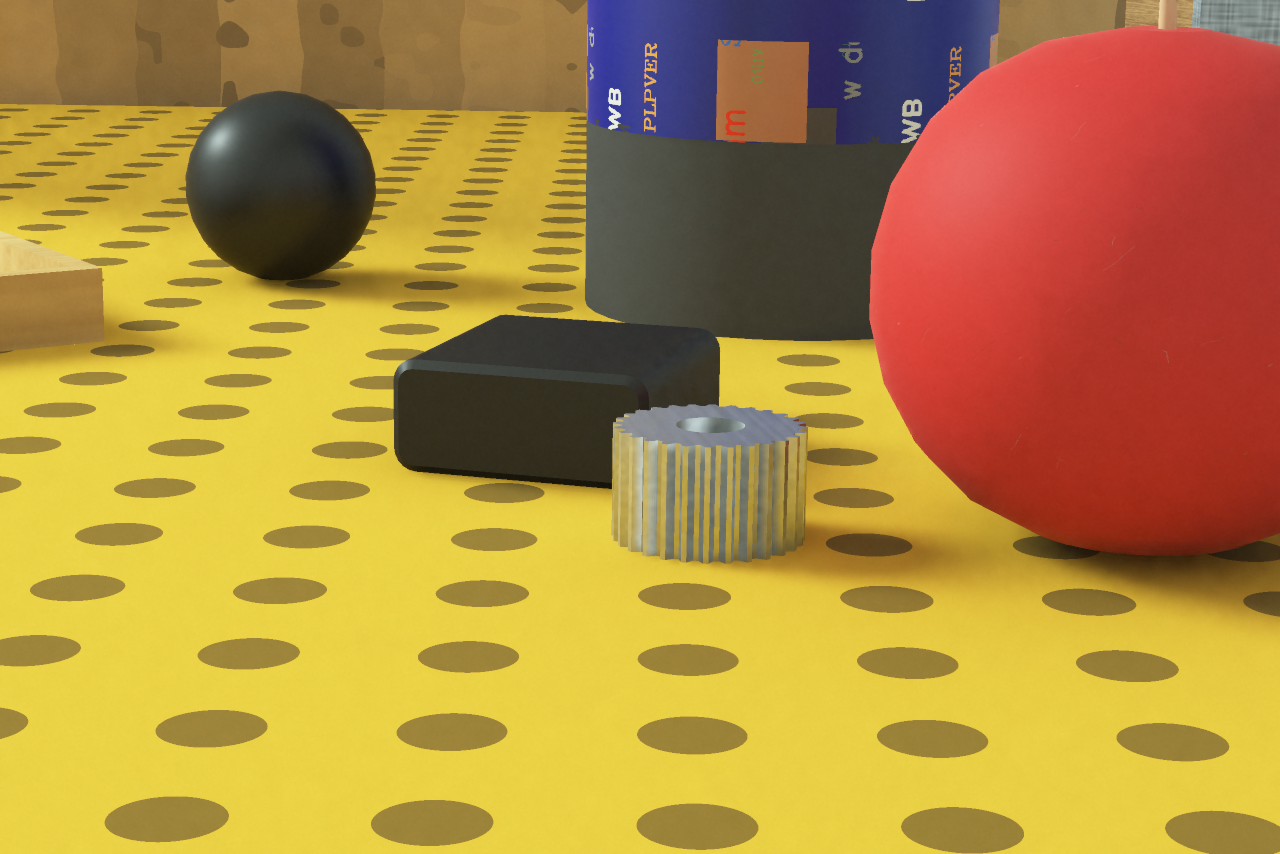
Operator: Say whether the gear seen at (709, 483) is located less than 20 centimetres from the camera that shot this.
Robot: No.
Operator: The ball seen at (280, 185) is how far from the plug seen at (543, 395)?
Robot: Roughly 17.9 centimetres.
Operator: How far is the gear seen at (709, 483) located from the surface at (222, 125)?
Robot: Roughly 24.4 centimetres.
Operator: Let me know the depth of the surface at (682, 153).
Robot: Roughly 50.6 centimetres.
Operator: For the ball seen at (280, 185) and the surface at (910, 409), whose distance to the camera is larger?
Robot: The ball seen at (280, 185).
Operator: Work out how far the plug seen at (543, 395) is from the camera's viewpoint.
Robot: Roughly 38.5 centimetres.
Operator: How far back from the lens is the surface at (641, 493)?
Robot: Roughly 35.0 centimetres.
